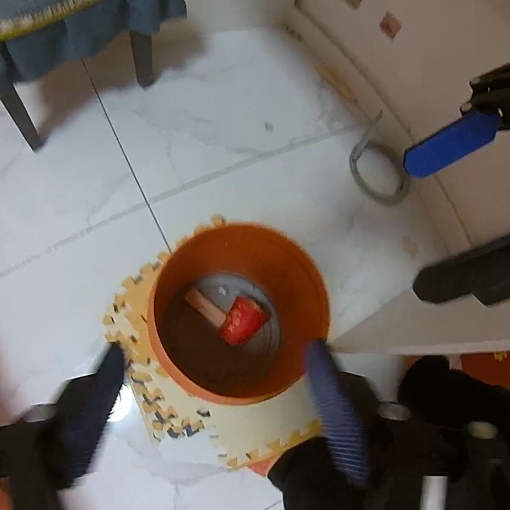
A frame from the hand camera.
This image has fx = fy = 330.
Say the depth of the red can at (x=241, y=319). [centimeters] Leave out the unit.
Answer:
56.8
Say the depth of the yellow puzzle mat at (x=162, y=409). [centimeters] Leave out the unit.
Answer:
62.0
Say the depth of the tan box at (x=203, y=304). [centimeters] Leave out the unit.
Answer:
60.0
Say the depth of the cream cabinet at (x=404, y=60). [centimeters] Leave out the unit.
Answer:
65.3
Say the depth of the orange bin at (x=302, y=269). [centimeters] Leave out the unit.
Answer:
42.1
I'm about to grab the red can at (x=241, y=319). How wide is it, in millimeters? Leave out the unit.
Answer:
63
